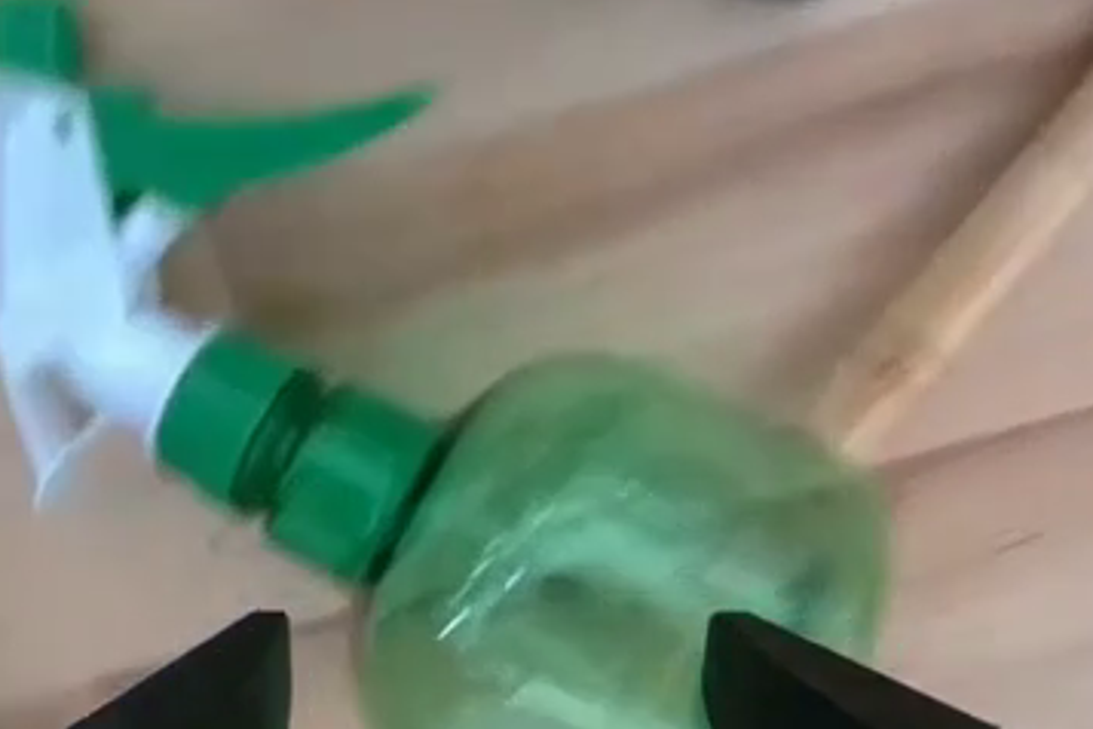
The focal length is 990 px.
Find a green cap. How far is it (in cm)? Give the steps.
Position in the image: (295, 448)
Edges: (263, 509), (326, 383)
Span in the image = √((326 − 263)² + (509 − 383)²) = 141 px
True span ≈ 2.5 cm
Distance = focal length × true span / span in the image = 990 × 2.5 / 141 = 17.6 cm
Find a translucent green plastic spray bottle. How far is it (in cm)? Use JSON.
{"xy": [546, 528], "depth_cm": 15.1}
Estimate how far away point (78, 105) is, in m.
0.163
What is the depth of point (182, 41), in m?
0.175
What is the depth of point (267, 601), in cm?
22.5
